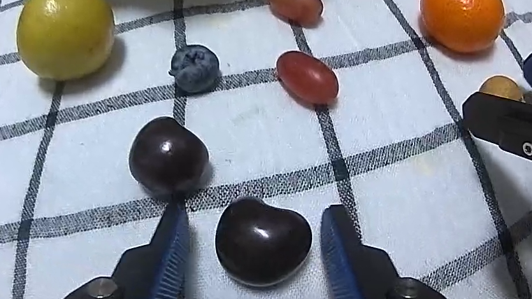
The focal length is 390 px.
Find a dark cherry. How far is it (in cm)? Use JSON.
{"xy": [262, 241], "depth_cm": 10.7}
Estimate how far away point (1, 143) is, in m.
0.153
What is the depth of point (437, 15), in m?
0.173
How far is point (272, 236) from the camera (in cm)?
10.7
